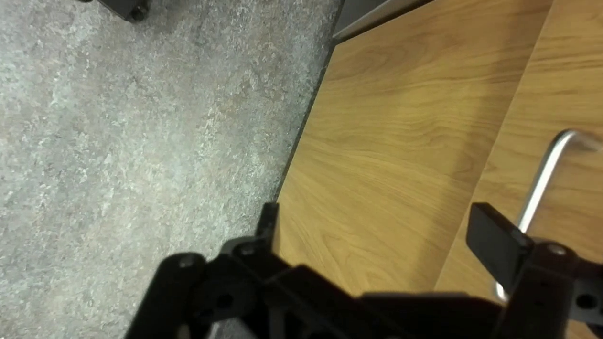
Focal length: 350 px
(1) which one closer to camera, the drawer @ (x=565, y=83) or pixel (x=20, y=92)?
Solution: The drawer @ (x=565, y=83)
